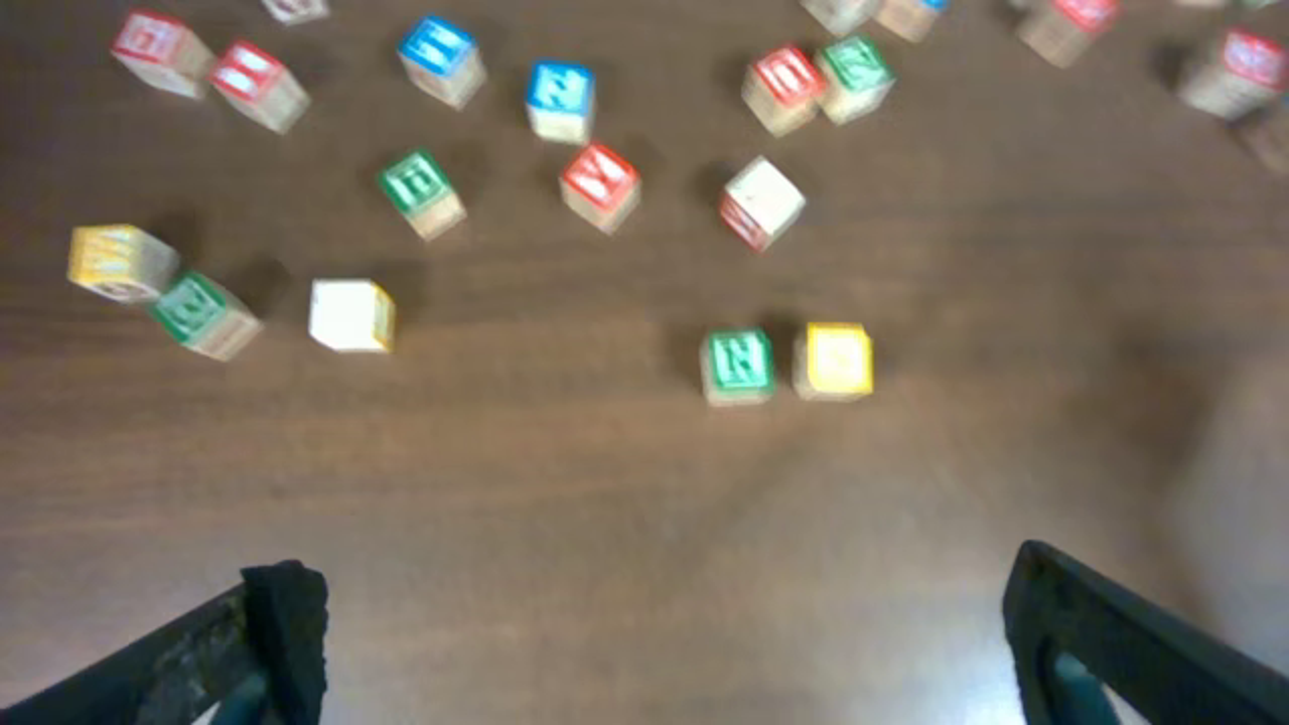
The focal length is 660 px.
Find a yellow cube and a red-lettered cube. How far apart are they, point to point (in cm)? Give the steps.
Yellow cube: at (834, 345), depth ≈ 33.8 cm
Red-lettered cube: at (252, 79), depth ≈ 36.0 cm
Gap in the image plane ≈ 34.9 cm
Depth gap = 36.0 − 33.8 = 2.2 cm
Total distance = √(gap in the image plane² + depth gap²) = √(34.9² + 2.2²) = 35.0 cm
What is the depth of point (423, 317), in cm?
36.6
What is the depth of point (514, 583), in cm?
33.6
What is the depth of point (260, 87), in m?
0.360
